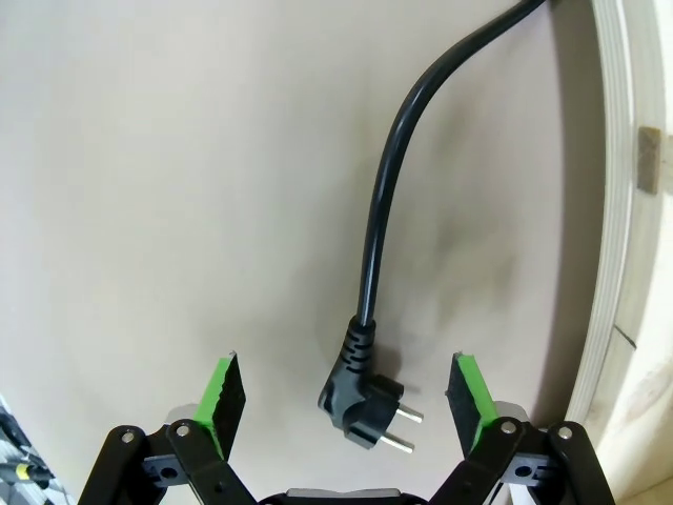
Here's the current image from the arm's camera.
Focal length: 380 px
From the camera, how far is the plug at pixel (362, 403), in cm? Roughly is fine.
It's roughly 16 cm from the lens.
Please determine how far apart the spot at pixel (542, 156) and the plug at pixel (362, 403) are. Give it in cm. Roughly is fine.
Around 13 cm.
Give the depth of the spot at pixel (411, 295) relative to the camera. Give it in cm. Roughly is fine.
Somewhere near 17 cm.
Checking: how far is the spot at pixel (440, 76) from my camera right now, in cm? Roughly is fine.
The spot at pixel (440, 76) sits about 12 cm away.
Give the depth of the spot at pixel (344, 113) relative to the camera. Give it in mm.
Close to 143 mm.
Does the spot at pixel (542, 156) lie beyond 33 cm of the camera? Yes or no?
No
